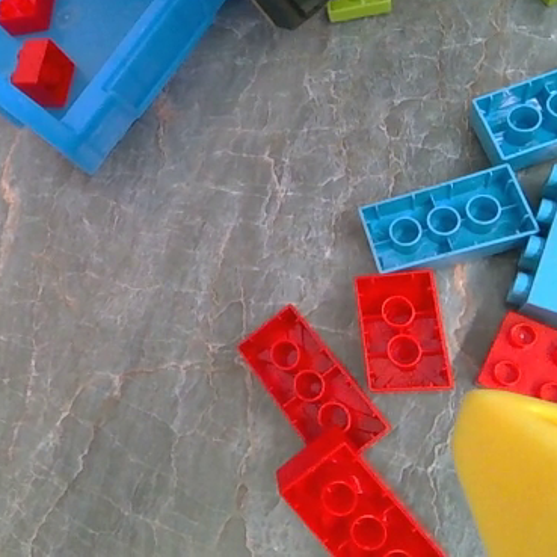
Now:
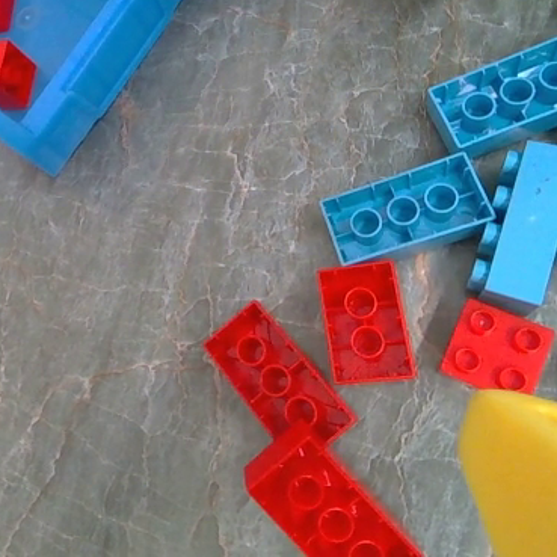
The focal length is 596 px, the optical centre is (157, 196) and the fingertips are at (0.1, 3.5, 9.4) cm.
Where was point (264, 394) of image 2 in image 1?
[298, 399]
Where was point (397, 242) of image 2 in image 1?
[436, 252]
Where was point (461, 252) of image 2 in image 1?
[501, 265]
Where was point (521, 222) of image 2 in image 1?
out of view
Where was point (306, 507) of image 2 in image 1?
[338, 513]
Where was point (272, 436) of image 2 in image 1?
[305, 441]
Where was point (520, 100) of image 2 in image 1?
out of view
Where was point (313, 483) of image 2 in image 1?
[346, 490]
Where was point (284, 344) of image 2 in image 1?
[319, 350]
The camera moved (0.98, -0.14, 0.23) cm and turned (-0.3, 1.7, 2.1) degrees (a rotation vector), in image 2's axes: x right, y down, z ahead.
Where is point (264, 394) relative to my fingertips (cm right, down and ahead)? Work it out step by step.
Same point in image 1: (298, 399)
Lens distortion: small
Without the rotation = (298, 399) rotated by (0.3, -1.7, -2.1) degrees = (286, 389)
Disparity in x = 286 - 264 = 22 px
Pixels from centre = 286 - 157 = 129 px
Depth = (focal length * move right - pixels from centre * move ahead) / disparity = (596 * 0.98 - 129 * 0.23) / 22 = (584.08 - 29.67) / 22 = 554.41 / 22 = 25.2 cm
Right of the camera = (x - centre x) * depth / focal length = (264 - 157) * 25.2 / 596 = 4.5 cm
Down from the camera = (y - centre y) * depth / focal length = (394 - 196) * 25.2 / 596 = 8.4 cm
From the fingertips = (right, down, depth) - fingertips = (4.5, 8.4, 25.2) - (0.1, 3.5, 9.4) = (4.4, 4.9, 15.8) cm
Would closing now pinch that exact spot? no
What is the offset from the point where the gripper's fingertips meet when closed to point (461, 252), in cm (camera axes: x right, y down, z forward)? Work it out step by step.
Same point in image 1: (501, 265)
Lens distortion: small, but the shift is too small to rely on once the turn is undone
Estimated depth ~ 25.8 cm
Right of the camera ~ 13.3 cm
Down from the camera ~ 2.5 cm
From the fingertips = (right, down, depth) - fingertips = (13.3, 2.5, 25.8) - (0.1, 3.5, 9.4) = (13.2, -1.0, 16.4) cm
Would closing now pinch that exact spot? no
